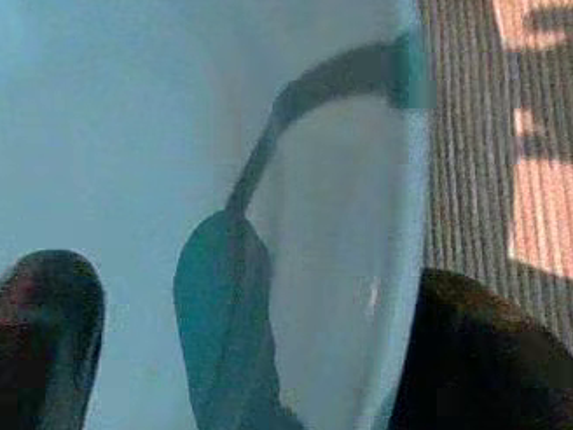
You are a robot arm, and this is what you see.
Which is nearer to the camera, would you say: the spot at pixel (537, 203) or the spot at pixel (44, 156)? spot at pixel (537, 203)
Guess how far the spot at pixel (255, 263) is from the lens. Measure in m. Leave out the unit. 0.107
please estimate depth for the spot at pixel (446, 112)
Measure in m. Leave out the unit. 0.112
